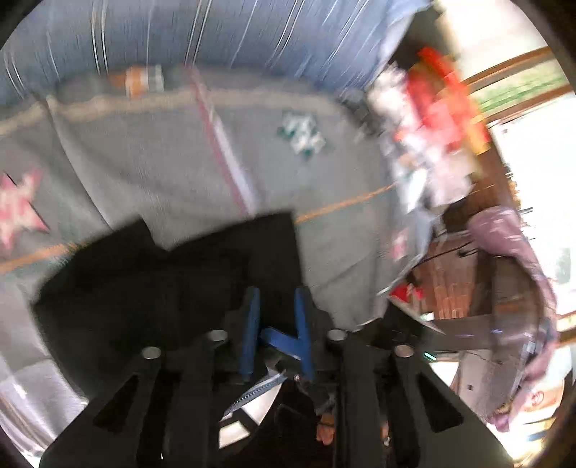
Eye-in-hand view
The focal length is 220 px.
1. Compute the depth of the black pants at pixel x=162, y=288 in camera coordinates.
The depth is 16.7 cm.
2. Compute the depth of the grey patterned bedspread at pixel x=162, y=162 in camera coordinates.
The depth is 20.2 cm.
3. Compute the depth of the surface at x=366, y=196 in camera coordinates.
The depth is 38.1 cm.
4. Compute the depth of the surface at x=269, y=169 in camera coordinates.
The depth is 27.5 cm.
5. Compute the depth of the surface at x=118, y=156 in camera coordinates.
The depth is 17.5 cm.
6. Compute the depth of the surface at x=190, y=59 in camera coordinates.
The depth is 26.1 cm.
